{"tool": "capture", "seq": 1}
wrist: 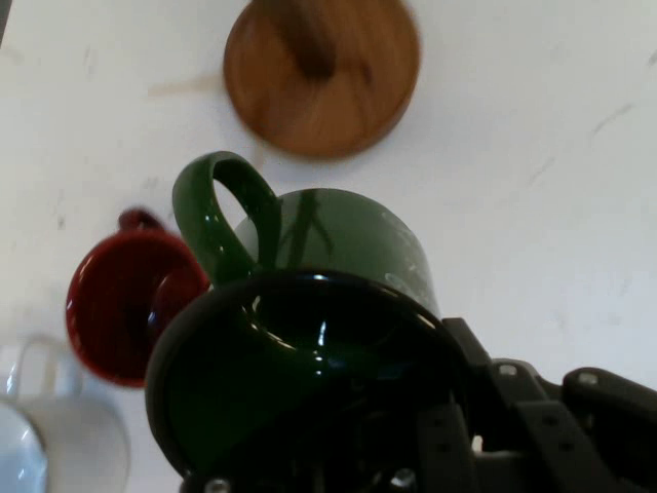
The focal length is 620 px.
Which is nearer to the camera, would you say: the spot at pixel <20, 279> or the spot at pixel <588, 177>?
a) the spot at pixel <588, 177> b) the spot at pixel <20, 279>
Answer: a
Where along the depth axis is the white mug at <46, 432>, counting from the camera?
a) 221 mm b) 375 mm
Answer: b
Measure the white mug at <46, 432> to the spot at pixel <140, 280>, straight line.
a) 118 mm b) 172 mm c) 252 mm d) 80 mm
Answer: a
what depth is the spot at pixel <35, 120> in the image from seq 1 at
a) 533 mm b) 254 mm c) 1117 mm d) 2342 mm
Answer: a
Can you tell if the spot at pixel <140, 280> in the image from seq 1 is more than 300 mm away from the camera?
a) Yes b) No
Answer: a
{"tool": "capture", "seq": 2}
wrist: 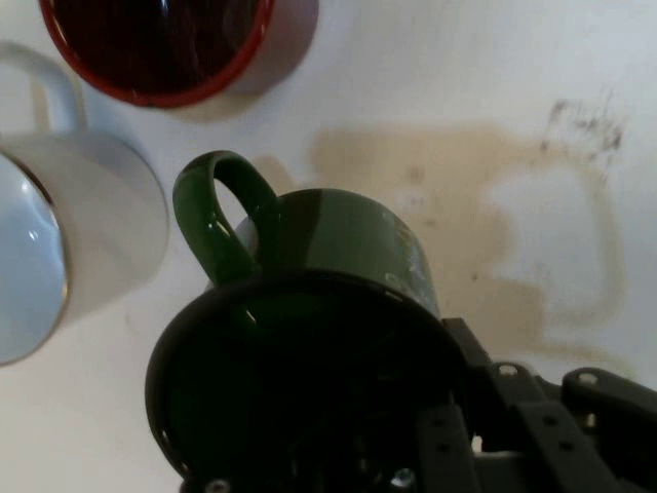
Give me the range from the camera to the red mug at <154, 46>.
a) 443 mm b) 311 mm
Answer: b
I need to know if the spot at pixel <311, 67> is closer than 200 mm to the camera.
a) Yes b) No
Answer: b
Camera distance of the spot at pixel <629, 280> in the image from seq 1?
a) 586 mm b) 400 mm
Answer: b
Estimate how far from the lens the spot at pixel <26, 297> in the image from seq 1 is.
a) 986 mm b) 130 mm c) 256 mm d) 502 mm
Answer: d
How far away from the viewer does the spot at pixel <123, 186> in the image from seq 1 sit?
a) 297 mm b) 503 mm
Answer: b
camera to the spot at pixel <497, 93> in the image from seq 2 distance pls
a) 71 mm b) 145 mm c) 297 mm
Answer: c
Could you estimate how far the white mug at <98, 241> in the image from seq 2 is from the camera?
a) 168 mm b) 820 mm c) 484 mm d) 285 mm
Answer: d
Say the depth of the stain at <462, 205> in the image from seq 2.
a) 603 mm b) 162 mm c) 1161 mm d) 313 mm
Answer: d
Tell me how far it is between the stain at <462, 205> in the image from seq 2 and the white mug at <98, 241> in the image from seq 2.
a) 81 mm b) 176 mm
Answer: b
